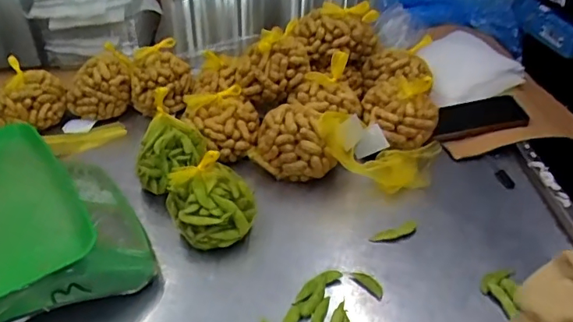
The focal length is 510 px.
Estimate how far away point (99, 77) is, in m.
0.854
